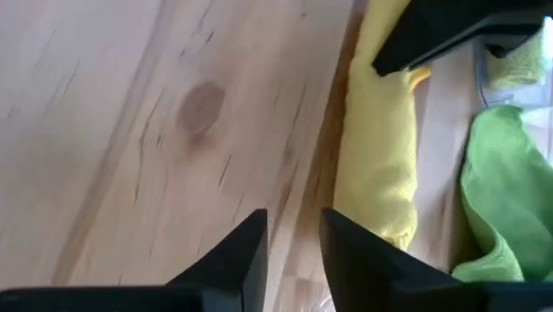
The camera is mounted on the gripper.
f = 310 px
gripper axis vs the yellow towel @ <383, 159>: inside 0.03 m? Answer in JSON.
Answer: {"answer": false}
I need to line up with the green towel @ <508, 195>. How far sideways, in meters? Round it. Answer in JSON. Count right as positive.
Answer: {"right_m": 0.20}
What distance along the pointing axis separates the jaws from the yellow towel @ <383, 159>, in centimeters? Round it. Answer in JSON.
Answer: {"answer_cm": 6}
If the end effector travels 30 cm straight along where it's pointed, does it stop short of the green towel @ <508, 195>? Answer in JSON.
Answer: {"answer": false}
